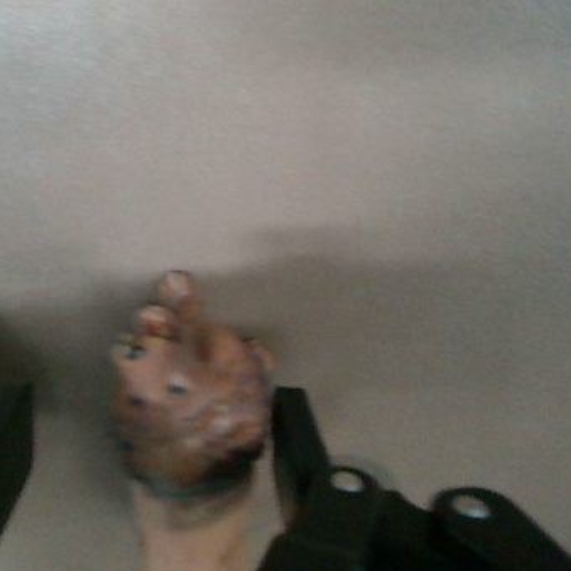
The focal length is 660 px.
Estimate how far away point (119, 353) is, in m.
0.131
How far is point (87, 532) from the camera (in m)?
0.220
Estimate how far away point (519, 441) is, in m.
0.186
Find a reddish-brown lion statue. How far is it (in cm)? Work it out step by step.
Position in the image: (190, 401)
Opposite edges: (115, 432), (269, 432)
Size in pixels = 269 − 115 = 154 px
Real size ≈ 3.2 cm
Distance = focal length × real size / size in pixels = 660 × 3.2 / 154 = 13.7 cm
